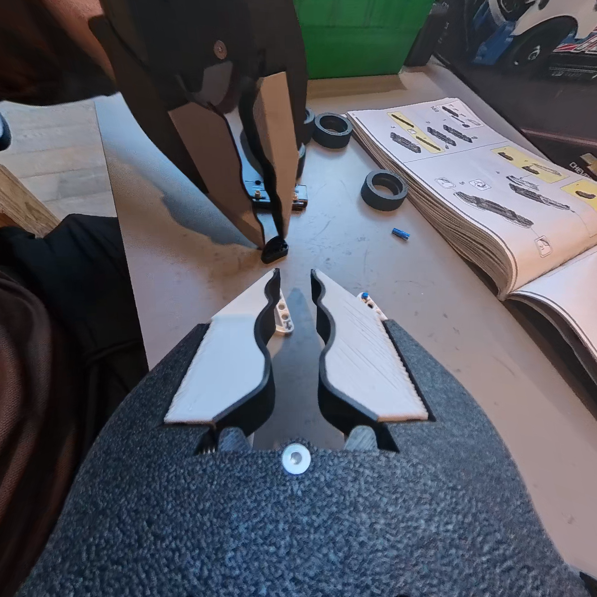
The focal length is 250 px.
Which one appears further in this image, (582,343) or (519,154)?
(519,154)

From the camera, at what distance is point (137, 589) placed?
36 mm

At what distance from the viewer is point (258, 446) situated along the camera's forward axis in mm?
143

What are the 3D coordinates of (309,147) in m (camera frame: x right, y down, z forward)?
(0.012, -0.163, 0.271)

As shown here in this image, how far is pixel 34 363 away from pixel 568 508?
366 millimetres

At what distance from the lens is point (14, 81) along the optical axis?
16.5 centimetres

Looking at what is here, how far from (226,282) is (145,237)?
7.5cm

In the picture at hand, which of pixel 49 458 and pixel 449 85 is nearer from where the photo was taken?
pixel 49 458

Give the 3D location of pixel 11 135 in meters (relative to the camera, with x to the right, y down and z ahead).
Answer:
(-1.270, -0.722, 1.110)

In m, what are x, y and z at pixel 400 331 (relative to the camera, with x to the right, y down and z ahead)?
(0.037, 0.012, 0.091)

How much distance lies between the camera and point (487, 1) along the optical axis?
337 millimetres

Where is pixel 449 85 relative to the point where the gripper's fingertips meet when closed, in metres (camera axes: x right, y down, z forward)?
(0.229, -0.309, 0.227)

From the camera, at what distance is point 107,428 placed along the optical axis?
60 mm

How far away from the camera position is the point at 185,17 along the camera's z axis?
101 millimetres

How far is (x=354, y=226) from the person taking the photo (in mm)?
229

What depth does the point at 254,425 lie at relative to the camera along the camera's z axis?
0.07 m

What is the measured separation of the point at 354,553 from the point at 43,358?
254 mm

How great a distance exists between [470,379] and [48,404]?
305 millimetres

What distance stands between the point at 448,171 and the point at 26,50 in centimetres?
33.5

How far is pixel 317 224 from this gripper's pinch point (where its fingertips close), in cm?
9.0

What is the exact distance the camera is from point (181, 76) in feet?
0.37

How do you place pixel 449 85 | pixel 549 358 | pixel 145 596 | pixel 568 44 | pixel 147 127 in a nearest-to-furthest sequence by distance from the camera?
pixel 145 596 < pixel 147 127 < pixel 549 358 < pixel 568 44 < pixel 449 85

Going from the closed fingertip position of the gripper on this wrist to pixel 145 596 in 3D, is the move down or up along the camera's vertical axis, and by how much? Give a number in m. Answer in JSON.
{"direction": "down", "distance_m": 0.057}

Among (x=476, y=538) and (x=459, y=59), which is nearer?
(x=476, y=538)

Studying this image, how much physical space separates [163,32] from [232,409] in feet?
0.47

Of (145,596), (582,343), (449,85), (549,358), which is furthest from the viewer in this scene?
(449,85)

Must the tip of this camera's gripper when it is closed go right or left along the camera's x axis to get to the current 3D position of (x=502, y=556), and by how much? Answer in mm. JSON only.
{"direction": "right", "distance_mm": 33}
